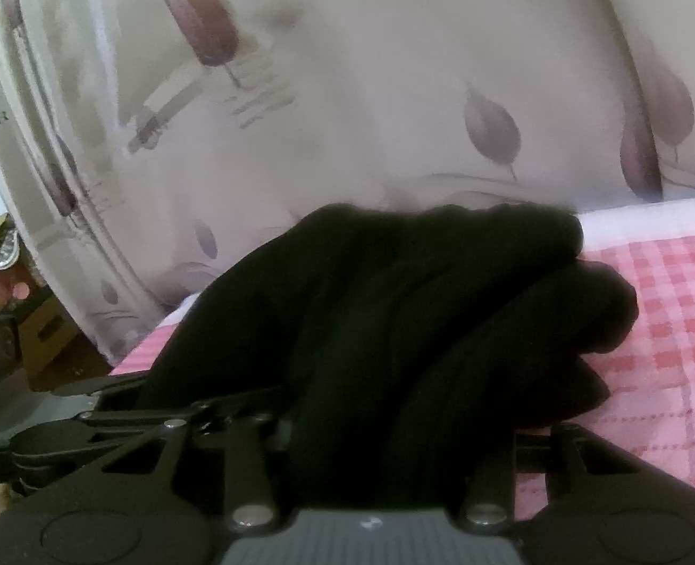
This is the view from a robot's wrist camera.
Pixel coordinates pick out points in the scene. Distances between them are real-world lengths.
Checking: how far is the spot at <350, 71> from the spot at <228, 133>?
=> 206 millimeters
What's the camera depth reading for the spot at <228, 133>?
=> 504 millimeters
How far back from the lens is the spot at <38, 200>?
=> 852 millimeters
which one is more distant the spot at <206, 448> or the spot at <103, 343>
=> The spot at <103, 343>
